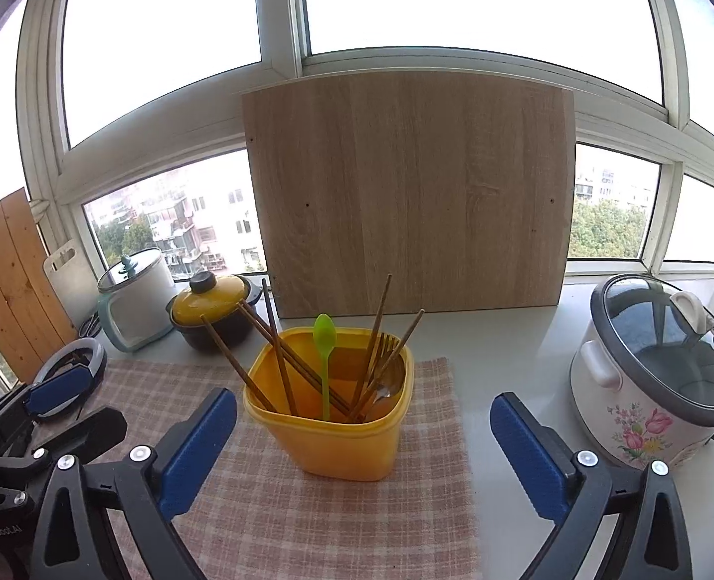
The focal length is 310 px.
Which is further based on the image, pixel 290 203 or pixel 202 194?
pixel 202 194

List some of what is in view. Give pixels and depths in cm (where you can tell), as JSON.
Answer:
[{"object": "green spoon", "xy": [325, 353], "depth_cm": 30.1}, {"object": "flowered rice cooker", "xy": [658, 373]}, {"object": "wooden board", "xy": [409, 193], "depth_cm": 45.2}, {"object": "pale tabletop", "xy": [508, 348], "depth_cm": 44.2}, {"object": "chopsticks", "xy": [279, 358], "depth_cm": 29.0}]

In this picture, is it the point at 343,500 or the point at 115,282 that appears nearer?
the point at 343,500

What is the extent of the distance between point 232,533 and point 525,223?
608 millimetres

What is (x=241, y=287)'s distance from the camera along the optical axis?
513mm

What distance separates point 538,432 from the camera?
75mm

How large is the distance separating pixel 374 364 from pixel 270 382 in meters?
0.10

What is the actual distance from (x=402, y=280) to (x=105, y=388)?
0.61 meters

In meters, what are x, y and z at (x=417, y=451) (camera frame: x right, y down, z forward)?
(0.071, 0.188, 0.317)

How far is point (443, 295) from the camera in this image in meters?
0.52

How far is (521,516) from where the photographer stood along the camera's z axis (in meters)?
0.22

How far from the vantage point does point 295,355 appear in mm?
301

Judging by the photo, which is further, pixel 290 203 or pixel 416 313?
pixel 416 313

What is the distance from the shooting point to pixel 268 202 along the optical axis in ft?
1.55

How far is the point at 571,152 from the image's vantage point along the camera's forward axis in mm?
388

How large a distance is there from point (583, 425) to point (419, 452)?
8.37 inches

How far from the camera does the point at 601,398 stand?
24.2 cm

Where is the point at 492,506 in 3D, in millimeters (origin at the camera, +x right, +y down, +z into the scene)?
(144, 229, 242)
